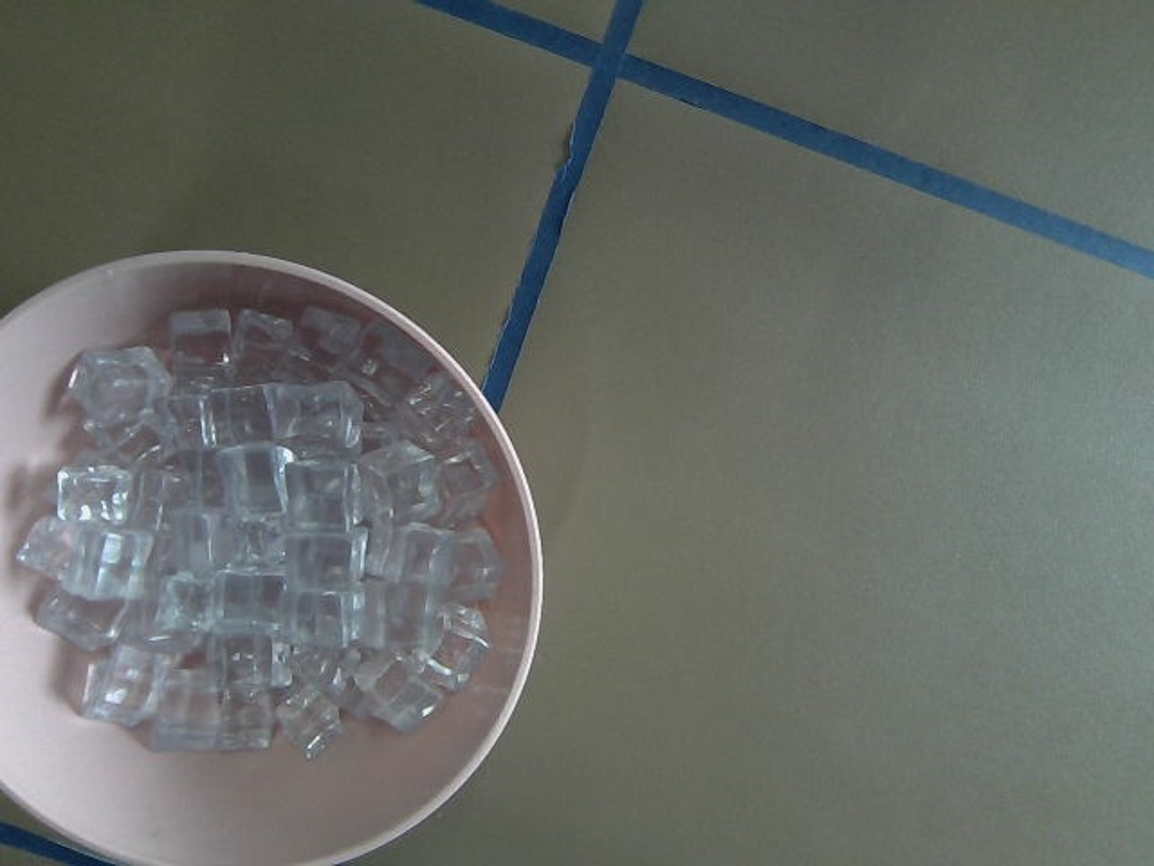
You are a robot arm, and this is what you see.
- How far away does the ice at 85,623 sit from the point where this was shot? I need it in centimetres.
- 30.5 centimetres
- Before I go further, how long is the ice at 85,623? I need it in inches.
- 1.2 inches
